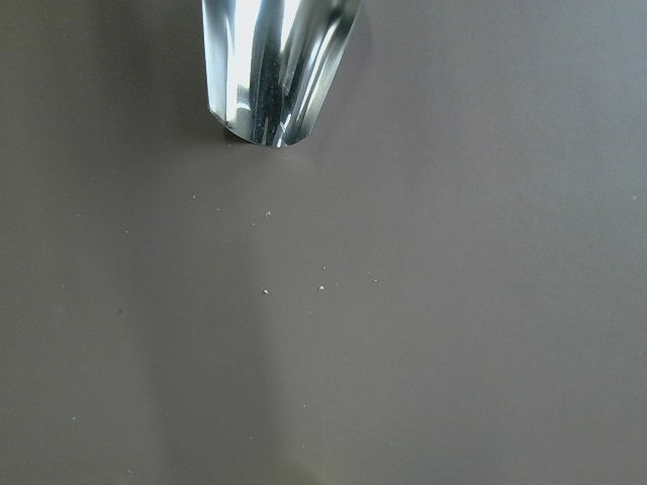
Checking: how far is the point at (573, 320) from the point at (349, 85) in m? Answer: 0.225 m
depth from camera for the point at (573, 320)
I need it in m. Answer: 0.326 m
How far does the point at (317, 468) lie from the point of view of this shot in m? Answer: 0.343 m
